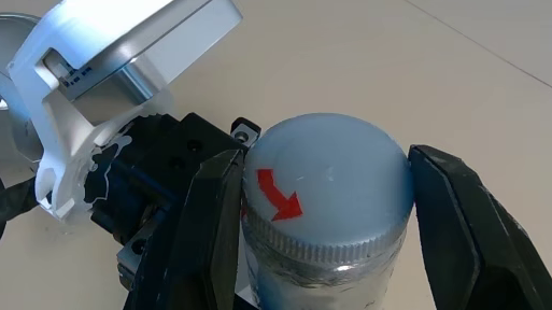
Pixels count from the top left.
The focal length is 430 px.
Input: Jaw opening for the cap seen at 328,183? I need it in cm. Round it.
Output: 5
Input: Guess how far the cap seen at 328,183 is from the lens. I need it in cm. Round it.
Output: 12
